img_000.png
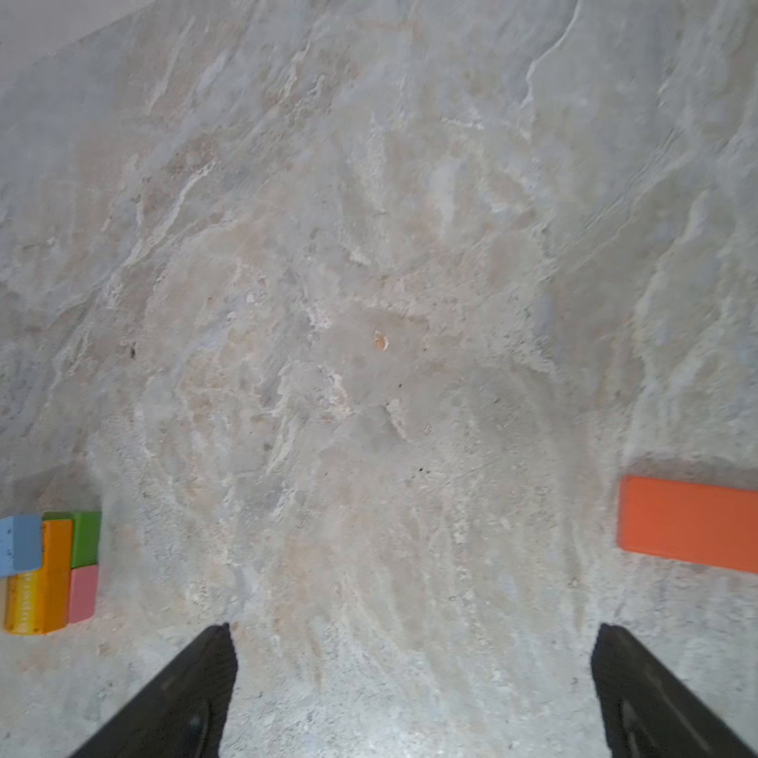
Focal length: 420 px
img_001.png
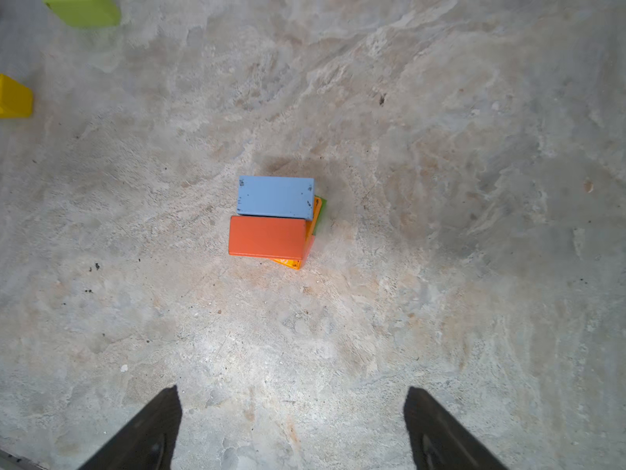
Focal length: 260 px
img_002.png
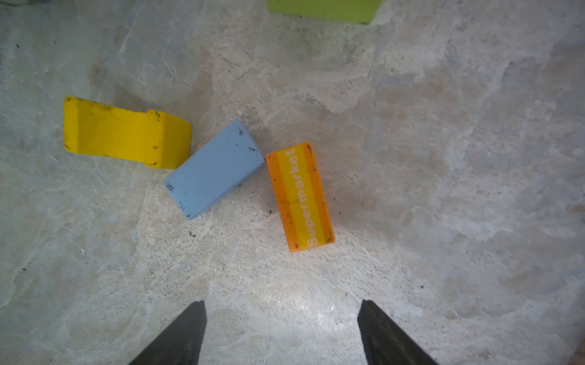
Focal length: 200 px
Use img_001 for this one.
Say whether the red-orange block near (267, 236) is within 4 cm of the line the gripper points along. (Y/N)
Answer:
Y
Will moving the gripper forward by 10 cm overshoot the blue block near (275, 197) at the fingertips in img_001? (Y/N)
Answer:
N
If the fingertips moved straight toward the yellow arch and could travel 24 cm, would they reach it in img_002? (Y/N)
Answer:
Y
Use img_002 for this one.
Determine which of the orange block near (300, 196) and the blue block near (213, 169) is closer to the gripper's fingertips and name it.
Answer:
the orange block
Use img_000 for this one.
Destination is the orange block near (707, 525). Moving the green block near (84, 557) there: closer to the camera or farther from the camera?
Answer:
closer
